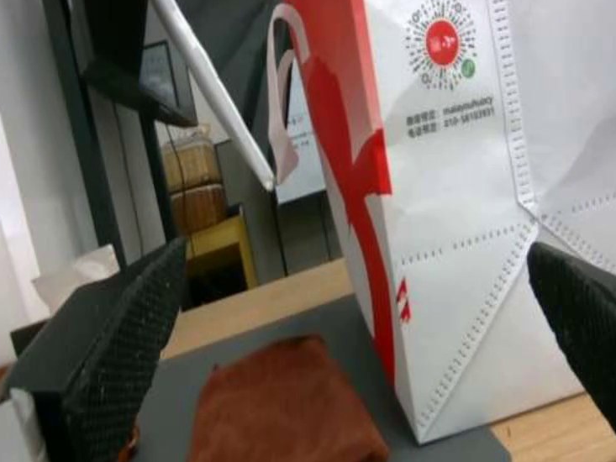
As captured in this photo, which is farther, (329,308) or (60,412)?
(329,308)

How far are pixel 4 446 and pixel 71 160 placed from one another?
1.147 m

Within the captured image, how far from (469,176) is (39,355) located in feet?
0.776

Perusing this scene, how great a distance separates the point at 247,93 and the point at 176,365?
61.5 centimetres

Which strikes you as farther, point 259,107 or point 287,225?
point 287,225

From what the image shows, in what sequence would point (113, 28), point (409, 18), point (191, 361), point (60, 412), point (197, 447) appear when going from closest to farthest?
point (60, 412), point (409, 18), point (197, 447), point (191, 361), point (113, 28)

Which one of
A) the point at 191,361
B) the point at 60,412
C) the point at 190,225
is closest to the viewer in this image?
the point at 60,412

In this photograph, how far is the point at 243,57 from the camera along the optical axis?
104.4 centimetres

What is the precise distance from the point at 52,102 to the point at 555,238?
3.690 feet

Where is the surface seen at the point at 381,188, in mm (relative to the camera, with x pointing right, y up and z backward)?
(46, 20, -254)

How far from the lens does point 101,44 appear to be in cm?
83.4

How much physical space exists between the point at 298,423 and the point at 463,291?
0.462 feet

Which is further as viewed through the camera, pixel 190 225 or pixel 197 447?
pixel 190 225

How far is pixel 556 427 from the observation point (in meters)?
0.239

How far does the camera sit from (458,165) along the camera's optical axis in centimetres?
25.4

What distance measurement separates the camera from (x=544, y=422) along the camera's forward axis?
0.805ft

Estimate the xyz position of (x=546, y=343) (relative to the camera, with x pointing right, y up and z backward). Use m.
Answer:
(0.152, -0.054, -0.256)

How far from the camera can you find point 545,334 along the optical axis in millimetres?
256

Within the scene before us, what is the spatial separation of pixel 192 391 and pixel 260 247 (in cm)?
229.8

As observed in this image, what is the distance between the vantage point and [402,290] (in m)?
0.257

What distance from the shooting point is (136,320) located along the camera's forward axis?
9.3 cm

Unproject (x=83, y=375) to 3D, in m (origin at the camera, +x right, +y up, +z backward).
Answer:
(-0.041, -0.020, -0.076)

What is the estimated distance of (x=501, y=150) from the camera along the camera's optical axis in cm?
25.4
